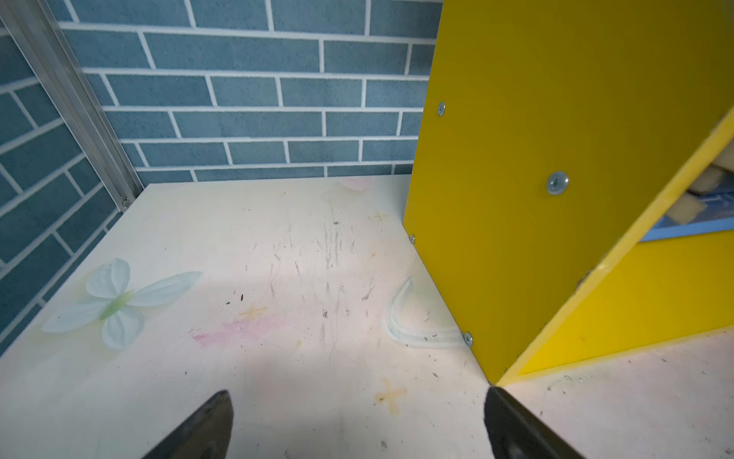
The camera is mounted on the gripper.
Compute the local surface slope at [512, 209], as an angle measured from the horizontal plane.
Roughly 90°.
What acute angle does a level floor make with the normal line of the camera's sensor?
Roughly 36°.
